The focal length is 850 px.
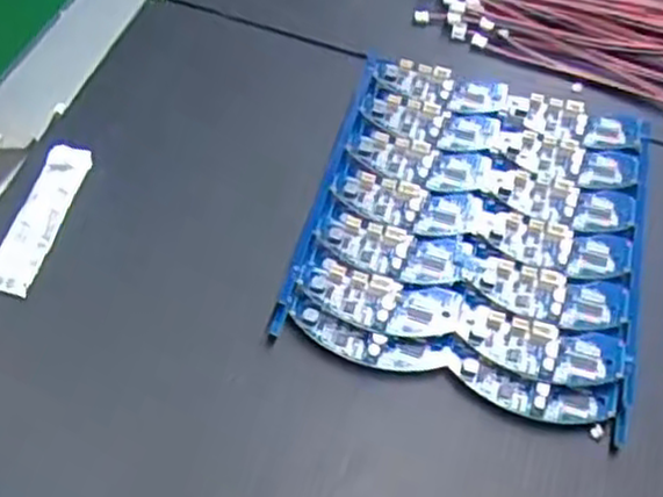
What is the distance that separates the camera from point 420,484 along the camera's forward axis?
1.013 feet

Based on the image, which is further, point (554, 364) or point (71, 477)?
point (554, 364)

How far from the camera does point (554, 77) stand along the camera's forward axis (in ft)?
1.484

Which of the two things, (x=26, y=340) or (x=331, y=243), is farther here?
(x=331, y=243)

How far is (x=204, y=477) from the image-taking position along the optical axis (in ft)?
0.995

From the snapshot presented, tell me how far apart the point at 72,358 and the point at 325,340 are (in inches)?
3.88

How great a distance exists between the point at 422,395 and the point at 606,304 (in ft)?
0.286

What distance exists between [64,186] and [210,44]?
113mm

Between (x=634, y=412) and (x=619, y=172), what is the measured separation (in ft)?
0.397

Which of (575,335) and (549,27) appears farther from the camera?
(549,27)

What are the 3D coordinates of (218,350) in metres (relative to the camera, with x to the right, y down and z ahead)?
(-0.045, 0.040, 0.336)

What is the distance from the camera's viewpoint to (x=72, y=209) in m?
0.365

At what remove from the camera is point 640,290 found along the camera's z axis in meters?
0.359

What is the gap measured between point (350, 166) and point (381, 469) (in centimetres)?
13.7

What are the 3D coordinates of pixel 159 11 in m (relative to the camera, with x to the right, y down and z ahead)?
(-0.090, -0.125, 0.445)

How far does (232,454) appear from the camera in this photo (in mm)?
309

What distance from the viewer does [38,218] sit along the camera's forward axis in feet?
1.167

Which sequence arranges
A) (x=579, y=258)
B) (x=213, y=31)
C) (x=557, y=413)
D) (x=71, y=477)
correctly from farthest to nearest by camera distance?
(x=213, y=31)
(x=579, y=258)
(x=557, y=413)
(x=71, y=477)

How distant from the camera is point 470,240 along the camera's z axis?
36.5 cm

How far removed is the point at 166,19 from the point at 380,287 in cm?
19.9

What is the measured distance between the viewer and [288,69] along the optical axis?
17.12 inches

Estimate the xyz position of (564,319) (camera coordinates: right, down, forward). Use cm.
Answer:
(9.3, 2.8, 34.5)

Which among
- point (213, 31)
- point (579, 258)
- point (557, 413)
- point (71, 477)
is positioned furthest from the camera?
point (213, 31)
